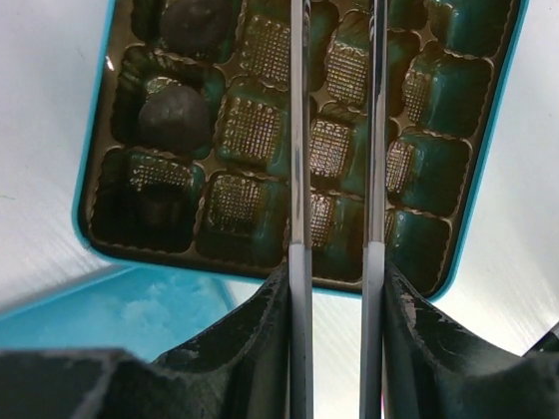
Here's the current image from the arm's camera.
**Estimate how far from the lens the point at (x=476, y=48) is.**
22.1 centimeters

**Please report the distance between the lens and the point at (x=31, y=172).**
23.4 centimeters

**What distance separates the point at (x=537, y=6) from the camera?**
26.1 centimeters

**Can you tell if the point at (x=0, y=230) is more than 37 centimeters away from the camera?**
no

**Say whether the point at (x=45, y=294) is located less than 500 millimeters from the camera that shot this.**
yes

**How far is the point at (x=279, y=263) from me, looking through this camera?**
21.2 centimeters

